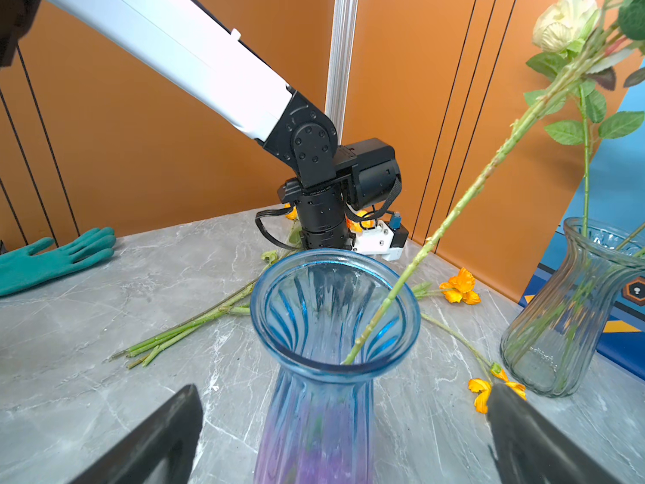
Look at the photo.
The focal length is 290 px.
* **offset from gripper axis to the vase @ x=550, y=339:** right by 27.3 centimetres; down by 20.2 centimetres
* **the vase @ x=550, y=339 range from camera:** 38.7 centimetres
